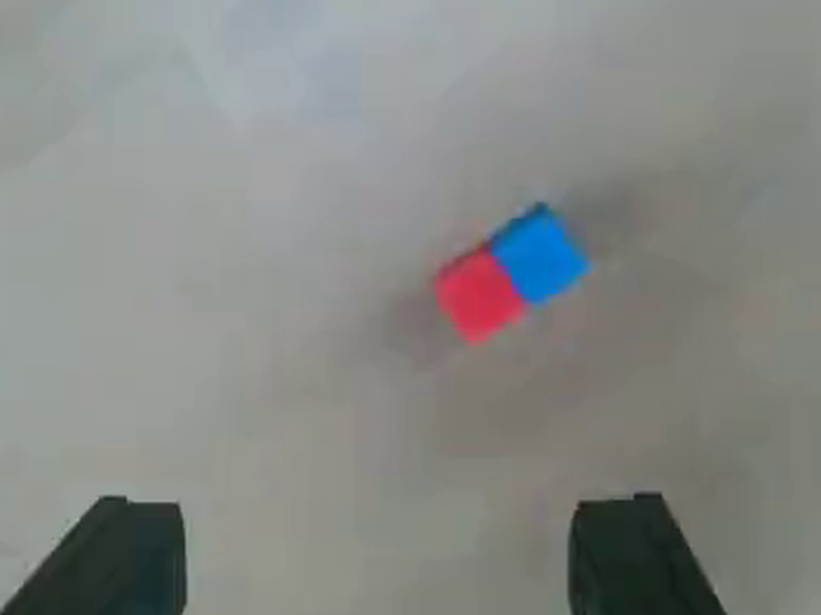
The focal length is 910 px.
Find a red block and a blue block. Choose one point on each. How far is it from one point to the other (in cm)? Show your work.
Red block: at (477, 292), depth: about 45.2 cm
Blue block: at (547, 254), depth: about 44.9 cm
Offset across the image: about 3.9 cm
Depth offset = 45.2 - 44.9 = 0.3 cm
Straight-line distance = sqrt(offset across the image^2 + depth offset^2) = sqrt(3.9^2 + 0.3^2) = 3.9 cm
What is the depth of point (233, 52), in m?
0.458
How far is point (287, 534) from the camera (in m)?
0.512
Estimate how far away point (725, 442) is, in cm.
50.3
